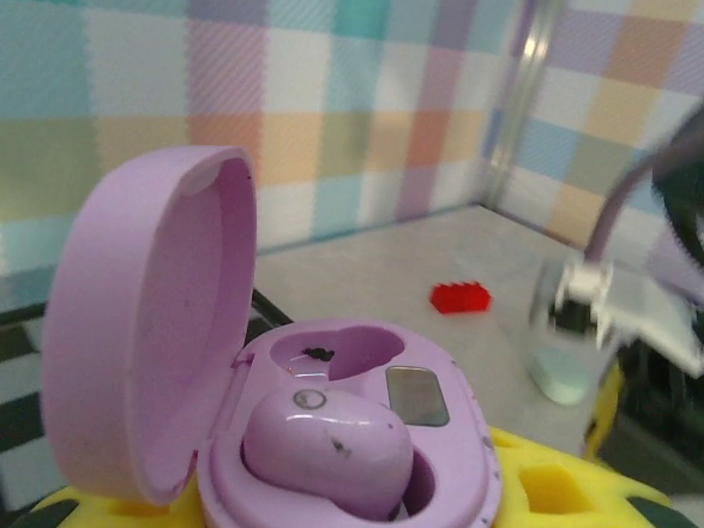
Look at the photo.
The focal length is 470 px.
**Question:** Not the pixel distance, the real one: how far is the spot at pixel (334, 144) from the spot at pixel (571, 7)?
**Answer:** 19.0 in

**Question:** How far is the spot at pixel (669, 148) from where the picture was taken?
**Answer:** 7.7 in

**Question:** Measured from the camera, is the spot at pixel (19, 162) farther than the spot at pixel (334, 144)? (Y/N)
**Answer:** N

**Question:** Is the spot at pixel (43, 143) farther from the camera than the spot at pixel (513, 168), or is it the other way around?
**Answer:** the spot at pixel (513, 168)

